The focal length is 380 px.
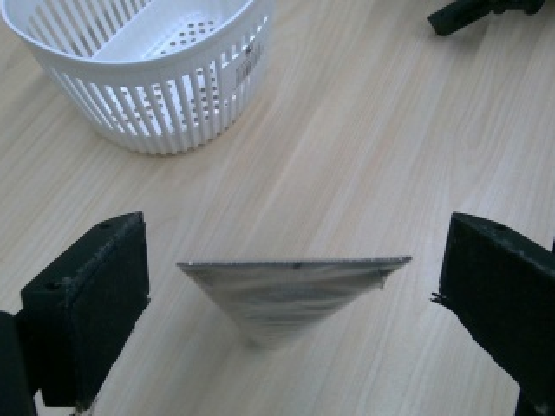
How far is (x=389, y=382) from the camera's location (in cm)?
22.5

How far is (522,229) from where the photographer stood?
265mm

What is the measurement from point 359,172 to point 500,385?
15.8 centimetres

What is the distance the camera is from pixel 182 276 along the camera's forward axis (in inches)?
9.37

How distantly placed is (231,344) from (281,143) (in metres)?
0.143

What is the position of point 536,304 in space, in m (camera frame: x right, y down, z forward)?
(0.048, 0.018, 0.071)

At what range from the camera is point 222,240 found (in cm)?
24.8

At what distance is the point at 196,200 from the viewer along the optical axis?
257 mm

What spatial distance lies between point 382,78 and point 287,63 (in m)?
0.078

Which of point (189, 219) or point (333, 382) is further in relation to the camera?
point (189, 219)

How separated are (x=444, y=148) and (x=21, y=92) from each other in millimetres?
324

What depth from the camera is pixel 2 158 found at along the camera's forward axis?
10.20 inches

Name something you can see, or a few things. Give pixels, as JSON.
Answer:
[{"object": "silver sachet", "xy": [290, 295]}]

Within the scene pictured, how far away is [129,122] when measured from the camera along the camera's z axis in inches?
8.81

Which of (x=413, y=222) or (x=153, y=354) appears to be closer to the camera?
(x=153, y=354)

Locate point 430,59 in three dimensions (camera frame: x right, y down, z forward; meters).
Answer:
(0.127, -0.123, 0.316)

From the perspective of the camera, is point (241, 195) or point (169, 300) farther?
point (241, 195)

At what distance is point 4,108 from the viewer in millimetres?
274
